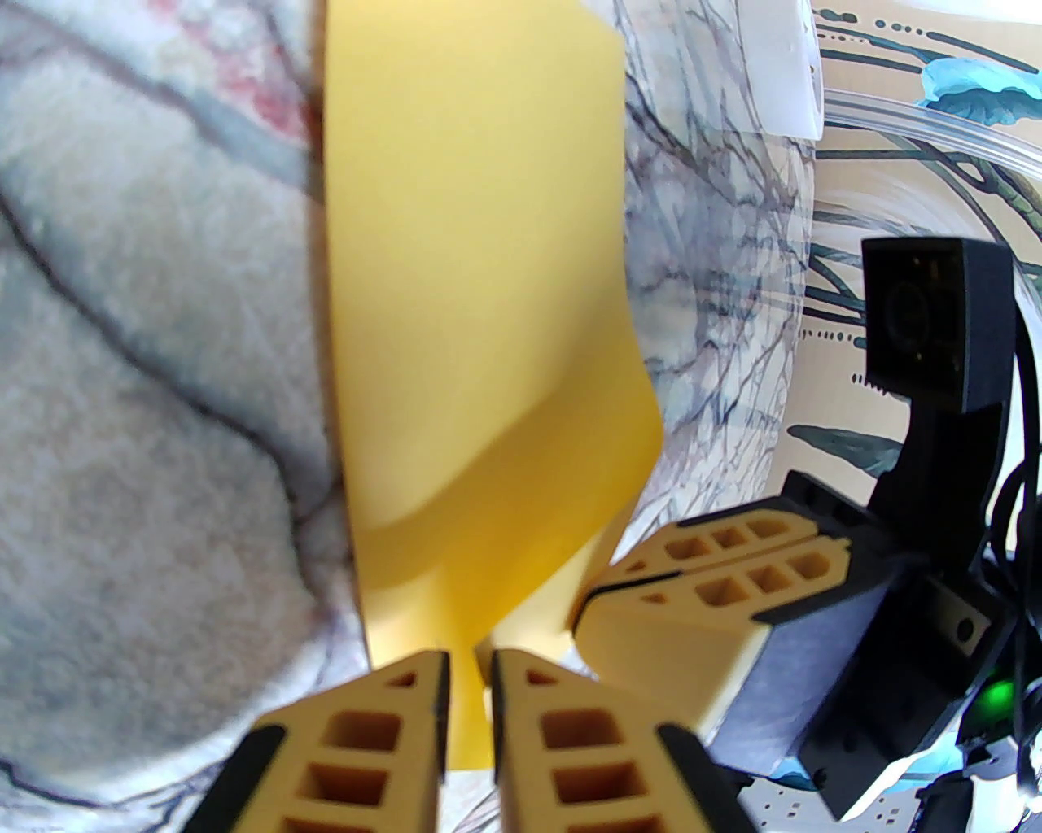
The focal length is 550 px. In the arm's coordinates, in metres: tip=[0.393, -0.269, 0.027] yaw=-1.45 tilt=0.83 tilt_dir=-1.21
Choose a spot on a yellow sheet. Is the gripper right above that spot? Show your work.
Yellow sheet: pixel (501, 429)
Where the gripper would land: (387, 616)
Offset right in the picture ≈ 0.032 m
Offset up in the picture ≈ 0.031 m
Picture right, in the arm's axes = (cos(yaw), sin(yaw)) = (cos(-1.45), sin(-1.45)) = (0.121, -0.993)
Picture up, in the arm's axes = (-sin(yaw), cos(yaw)) = (0.993, 0.121)
Move = offset right × picture right + offset up × picture up = 0.032 × (0.121, -0.993) + 0.031 × (0.993, 0.121) = (0.035, -0.028) m
New position = tip + move = (0.393, -0.269) + (0.035, -0.028) = (0.428, -0.297) m
Length of the move = √(0.035² + (-0.028)²) = 0.045 m
Lined up (within 0.02 m)? 0.045 ≥ 0.02, so no
